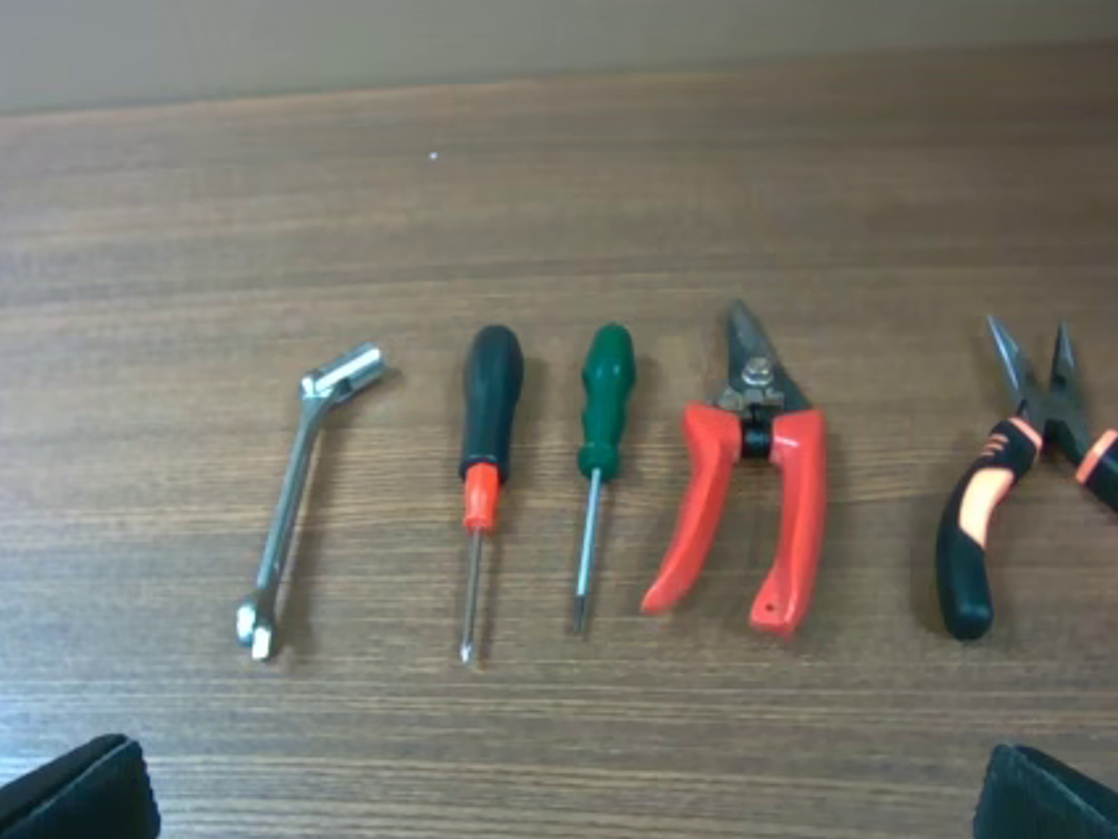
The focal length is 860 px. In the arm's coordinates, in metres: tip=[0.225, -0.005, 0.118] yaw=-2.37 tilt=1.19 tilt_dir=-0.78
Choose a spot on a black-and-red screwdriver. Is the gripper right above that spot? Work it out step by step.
Black-and-red screwdriver: pixel (482, 487)
Where the gripper would land: below the image
Error right in the image ≈ -0.035 m
Error up in the image ≈ 0.158 m
Image right, in the arm's axes = (cos(yaw), sin(yaw)) = (cos(-2.37), sin(-2.37)) = (-0.717, -0.697)
Image up, in the arm's axes = (-sin(yaw), cos(yaw)) = (0.697, -0.717)
Move = error right × image right + error up × image up = -0.035 × (-0.717, -0.697) + 0.158 × (0.697, -0.717) = (0.135, -0.089) m
Goal = tip + move = (0.225, -0.005) + (0.135, -0.089) = (0.360, -0.094) m
Length of the move = √(0.135² + (-0.089)²) = 0.162 m
Lined up (within 0.02 m)? 0.162 ≥ 0.02, so no
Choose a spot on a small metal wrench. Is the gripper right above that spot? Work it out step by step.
Small metal wrench: pixel (288, 493)
Where the gripper would land: below the image
Error right in the image ≈ -0.107 m
Error up in the image ≈ 0.165 m
Image right, in the arm's axes = (cos(yaw), sin(yaw)) = (cos(-2.37), sin(-2.37)) = (-0.717, -0.697)
Image up, in the arm's axes = (-sin(yaw), cos(yaw)) = (0.697, -0.717)
Move = error right × image right + error up × image up = -0.107 × (-0.717, -0.697) + 0.165 × (0.697, -0.717) = (0.192, -0.044) m
Goal = tip + move = (0.225, -0.005) + (0.192, -0.044) = (0.417, -0.049) m
Length of the move = √(0.192² + (-0.044)²) = 0.197 m
Lined up (within 0.02 m)? 0.197 ≥ 0.02, so no
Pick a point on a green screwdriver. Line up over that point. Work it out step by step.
Green screwdriver: pixel (598, 469)
Where the gripper would land: below the image
Error right in the image ≈ 0.005 m
Error up in the image ≈ 0.170 m
Image right, in the arm's axes = (cos(yaw), sin(yaw)) = (cos(-2.37), sin(-2.37)) = (-0.717, -0.697)
Image up, in the arm's axes = (-sin(yaw), cos(yaw)) = (0.697, -0.717)
Move = error right × image right + error up × image up = 0.005 × (-0.717, -0.697) + 0.170 × (0.697, -0.717) = (0.115, -0.125) m
Goal = tip + move = (0.225, -0.005) + (0.115, -0.125) = (0.340, -0.130) m
Length of the move = √(0.115² + (-0.125)²) = 0.170 m
Lined up already (within 0.02 m)? 0.170 ≥ 0.02, so no
